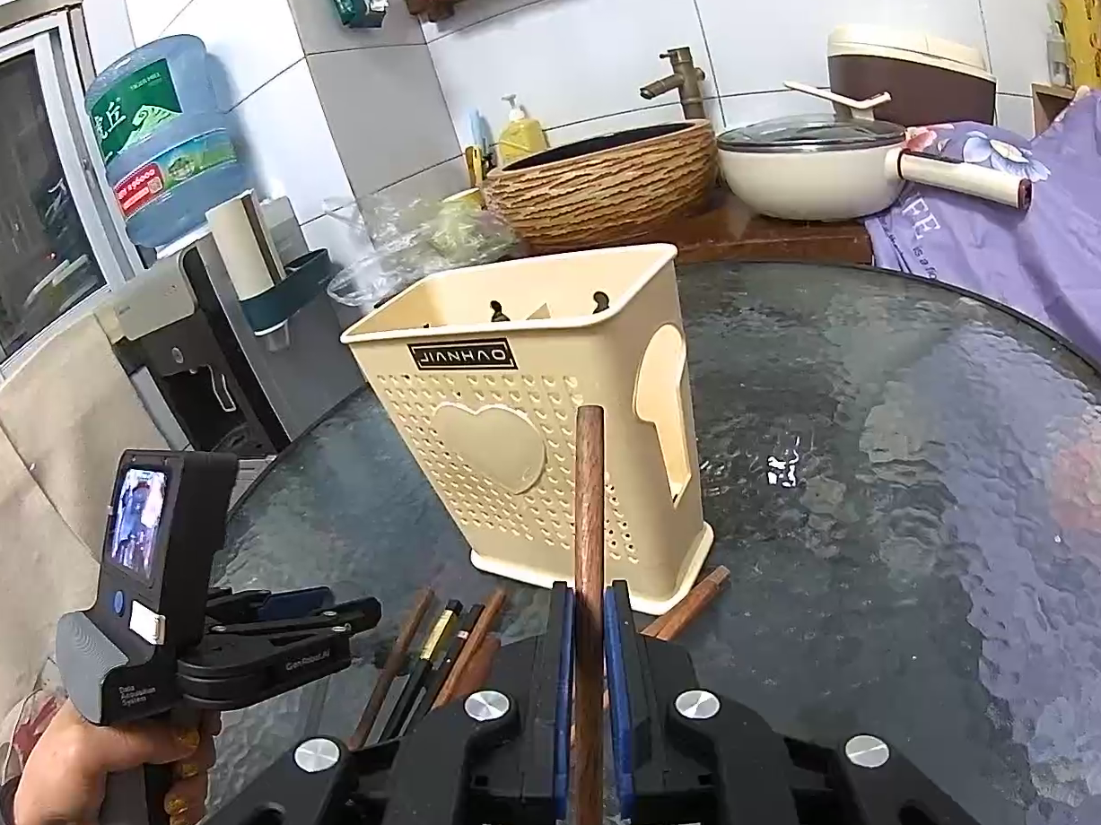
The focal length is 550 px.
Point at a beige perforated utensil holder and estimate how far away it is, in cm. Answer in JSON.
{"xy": [532, 414], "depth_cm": 20.6}
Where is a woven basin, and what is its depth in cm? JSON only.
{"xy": [604, 181], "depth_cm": 70.1}
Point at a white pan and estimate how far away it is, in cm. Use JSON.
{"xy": [810, 172], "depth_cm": 58.8}
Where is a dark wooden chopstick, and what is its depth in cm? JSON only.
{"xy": [590, 486], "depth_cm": 12.1}
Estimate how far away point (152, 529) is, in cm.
16.2
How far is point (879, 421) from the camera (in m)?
0.33
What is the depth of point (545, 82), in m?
0.98
